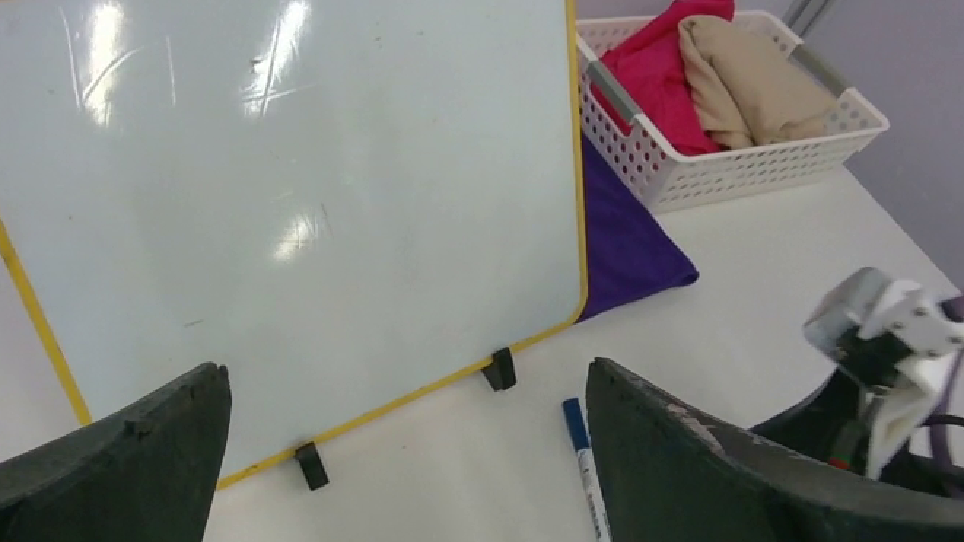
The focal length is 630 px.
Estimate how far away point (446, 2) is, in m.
0.351
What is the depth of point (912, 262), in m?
0.645
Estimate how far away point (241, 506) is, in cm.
39.3
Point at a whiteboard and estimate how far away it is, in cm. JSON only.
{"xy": [264, 140], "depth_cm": 32.6}
